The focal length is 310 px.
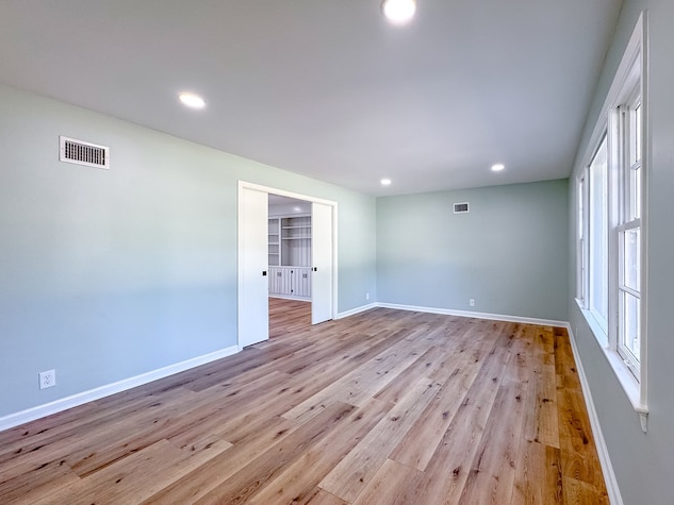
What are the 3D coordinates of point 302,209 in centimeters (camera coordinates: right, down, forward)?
(-89, -111, 819)

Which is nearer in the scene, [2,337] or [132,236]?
[2,337]

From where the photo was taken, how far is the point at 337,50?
186 cm

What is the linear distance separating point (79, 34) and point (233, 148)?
1923 millimetres

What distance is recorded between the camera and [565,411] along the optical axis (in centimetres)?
249

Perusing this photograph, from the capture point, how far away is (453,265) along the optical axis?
6077 mm

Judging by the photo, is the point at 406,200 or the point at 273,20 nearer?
the point at 273,20

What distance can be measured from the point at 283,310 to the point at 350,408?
441 centimetres

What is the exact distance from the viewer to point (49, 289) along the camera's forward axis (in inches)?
96.3

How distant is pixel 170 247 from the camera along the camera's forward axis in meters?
3.24

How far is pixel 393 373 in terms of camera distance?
3295 mm

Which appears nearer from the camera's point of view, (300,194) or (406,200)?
(300,194)

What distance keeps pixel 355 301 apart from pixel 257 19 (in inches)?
209

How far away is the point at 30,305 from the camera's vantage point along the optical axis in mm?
2351

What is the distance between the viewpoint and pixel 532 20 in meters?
1.62

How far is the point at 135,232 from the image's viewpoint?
296 centimetres

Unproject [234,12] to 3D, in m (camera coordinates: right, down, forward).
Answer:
(-0.51, -1.20, 1.56)

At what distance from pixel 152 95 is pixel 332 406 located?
2845 mm

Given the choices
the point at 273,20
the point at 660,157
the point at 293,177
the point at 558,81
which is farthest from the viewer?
the point at 293,177

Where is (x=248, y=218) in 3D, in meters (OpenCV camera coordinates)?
(-1.19, -0.46, 4.21)

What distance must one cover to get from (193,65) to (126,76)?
532 mm

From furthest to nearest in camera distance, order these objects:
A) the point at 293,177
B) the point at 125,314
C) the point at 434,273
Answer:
the point at 434,273 > the point at 293,177 > the point at 125,314

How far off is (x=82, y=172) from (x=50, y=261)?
30.3 inches
